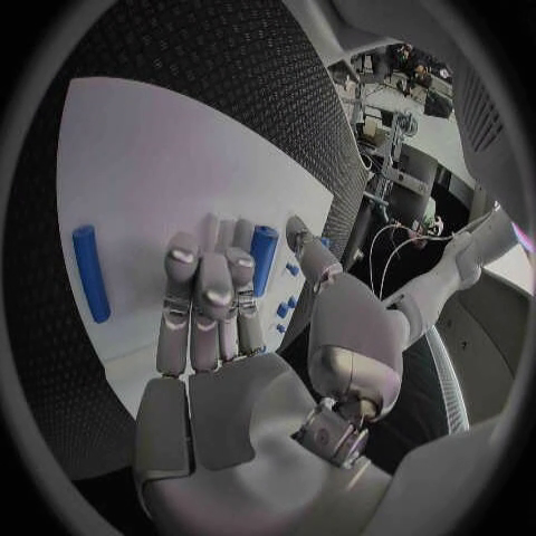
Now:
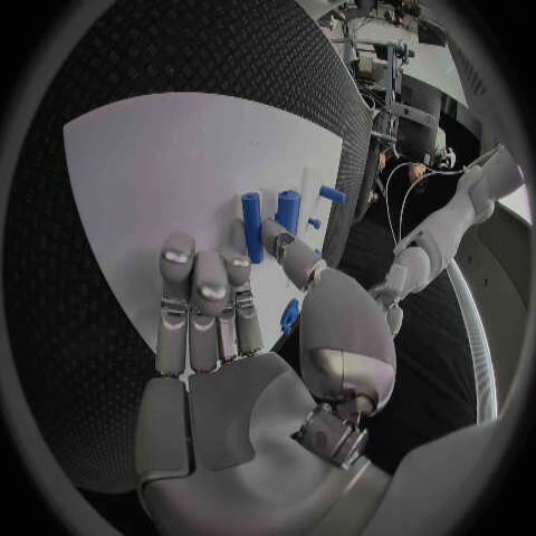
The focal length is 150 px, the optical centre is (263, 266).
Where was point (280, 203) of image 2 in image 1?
[256, 237]
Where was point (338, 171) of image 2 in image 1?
[326, 223]
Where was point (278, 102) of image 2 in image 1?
[274, 135]
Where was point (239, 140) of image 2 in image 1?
[225, 161]
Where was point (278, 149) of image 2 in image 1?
[265, 183]
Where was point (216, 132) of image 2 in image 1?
[203, 146]
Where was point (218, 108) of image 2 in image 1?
[210, 124]
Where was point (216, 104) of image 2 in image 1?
[209, 119]
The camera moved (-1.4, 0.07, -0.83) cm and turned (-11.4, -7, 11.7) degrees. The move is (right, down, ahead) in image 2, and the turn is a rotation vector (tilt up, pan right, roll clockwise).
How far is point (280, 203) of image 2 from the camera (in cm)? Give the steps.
Same point in image 1: (256, 237)
Lens distortion: too large to triangulate
Estimated depth ≈ 14.7 cm
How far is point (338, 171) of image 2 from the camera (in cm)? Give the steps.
Same point in image 1: (326, 223)
Lens distortion: too large to triangulate
Estimated depth ≈ 30.4 cm
